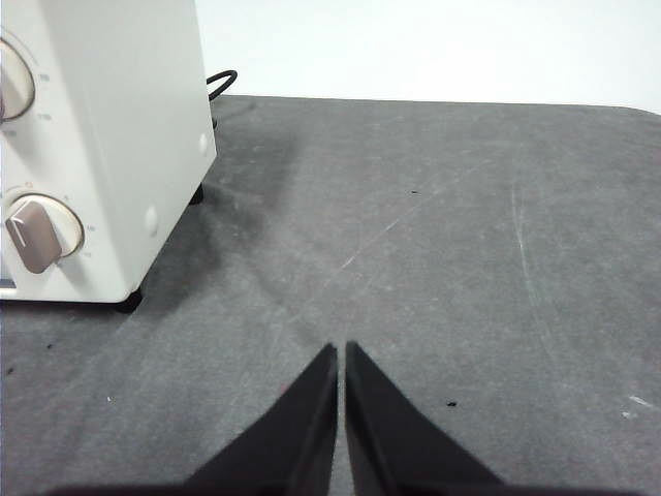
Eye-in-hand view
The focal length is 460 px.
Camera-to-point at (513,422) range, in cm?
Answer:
about 23.9 cm
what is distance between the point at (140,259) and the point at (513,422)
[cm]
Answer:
about 22.4 cm
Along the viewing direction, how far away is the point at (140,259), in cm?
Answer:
about 27.5 cm
